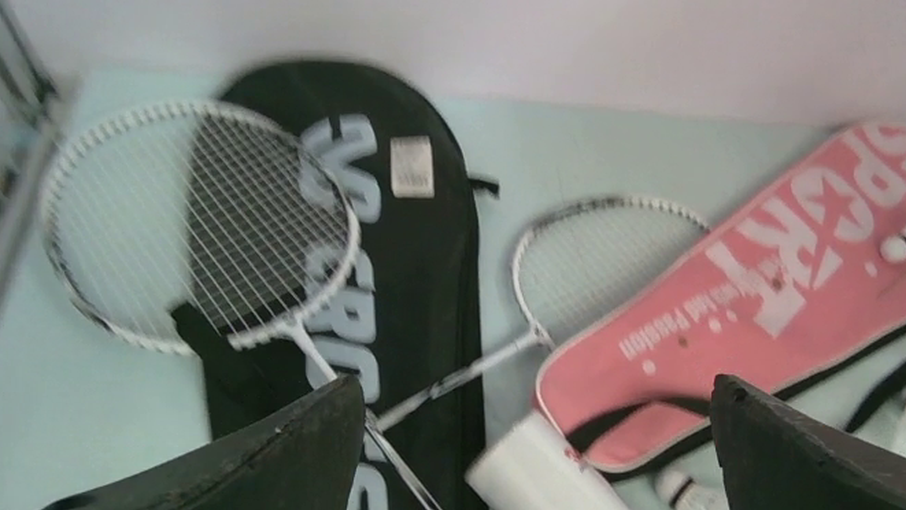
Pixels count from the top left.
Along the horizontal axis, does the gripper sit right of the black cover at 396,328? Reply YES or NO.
YES
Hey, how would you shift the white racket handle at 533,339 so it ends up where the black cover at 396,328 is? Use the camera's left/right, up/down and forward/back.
left 0.105 m, up 0.009 m and back 0.018 m
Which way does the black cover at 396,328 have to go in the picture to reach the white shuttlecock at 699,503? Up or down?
down
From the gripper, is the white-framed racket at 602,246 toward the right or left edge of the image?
right
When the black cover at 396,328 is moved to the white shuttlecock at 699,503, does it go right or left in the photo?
right
